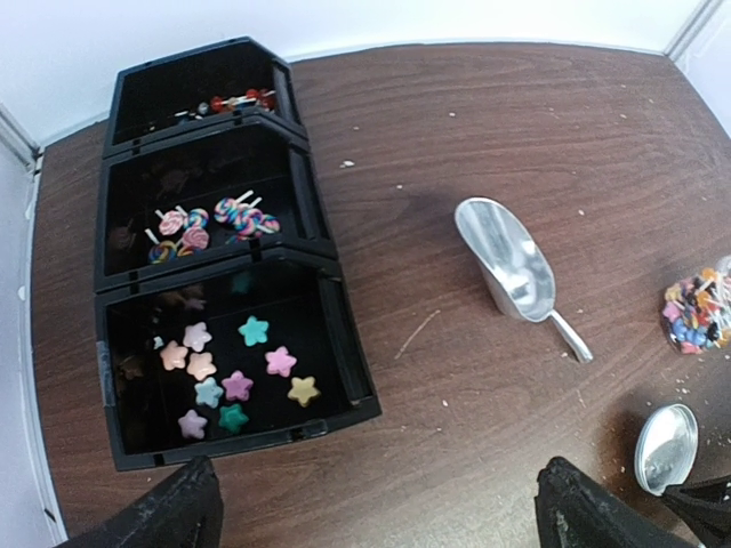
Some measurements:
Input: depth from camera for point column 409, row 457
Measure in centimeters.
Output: 27.9 centimeters
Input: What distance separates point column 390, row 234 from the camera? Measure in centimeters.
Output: 34.0 centimeters
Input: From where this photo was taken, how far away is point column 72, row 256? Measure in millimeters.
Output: 305 millimeters
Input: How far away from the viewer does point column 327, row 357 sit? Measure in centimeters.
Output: 29.1 centimeters
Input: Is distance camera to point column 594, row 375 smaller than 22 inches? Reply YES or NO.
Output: YES
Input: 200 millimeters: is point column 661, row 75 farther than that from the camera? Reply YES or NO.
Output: YES
